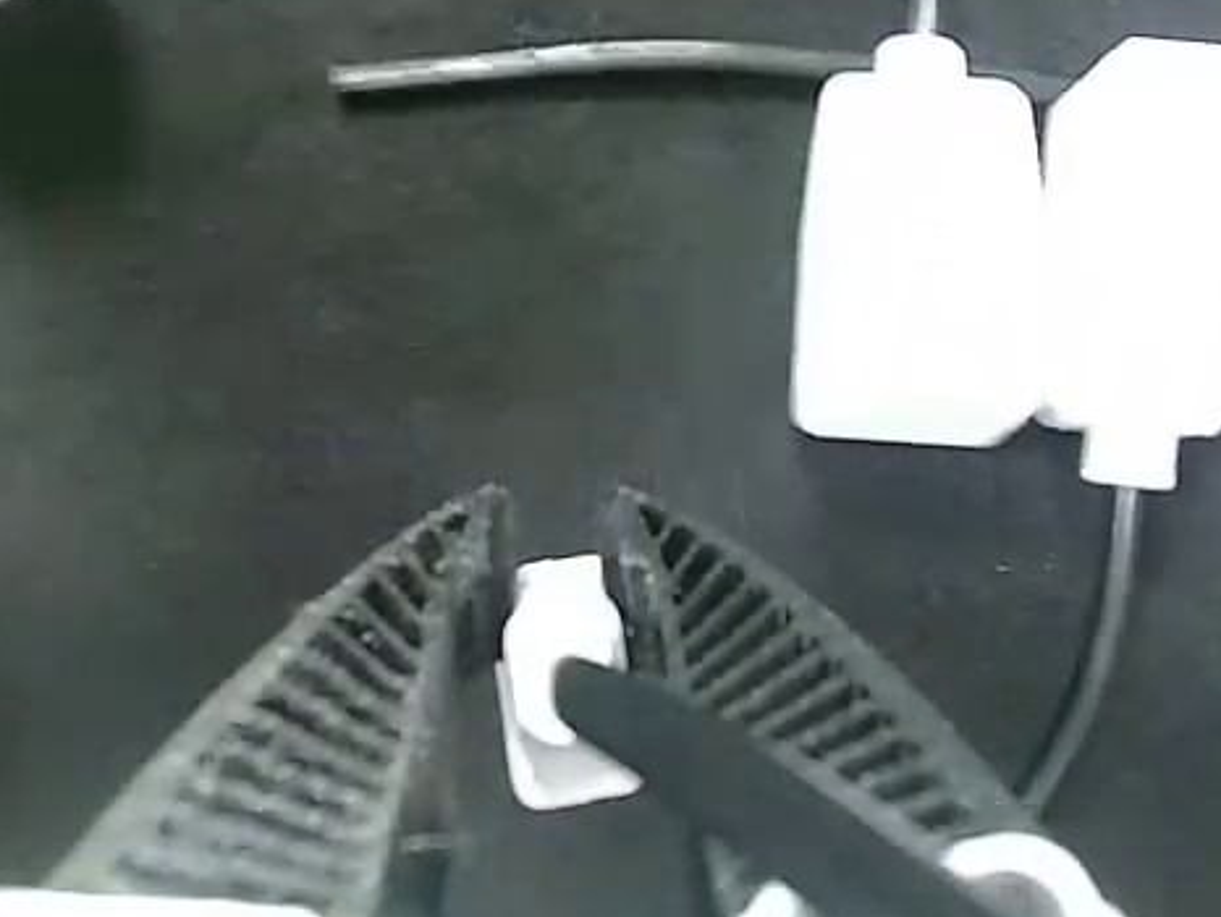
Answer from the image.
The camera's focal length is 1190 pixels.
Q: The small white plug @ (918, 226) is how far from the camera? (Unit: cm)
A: about 15.5cm
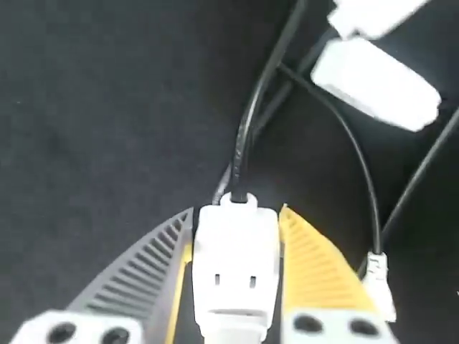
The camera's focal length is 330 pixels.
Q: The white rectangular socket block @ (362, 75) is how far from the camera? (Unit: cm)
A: about 13.1cm
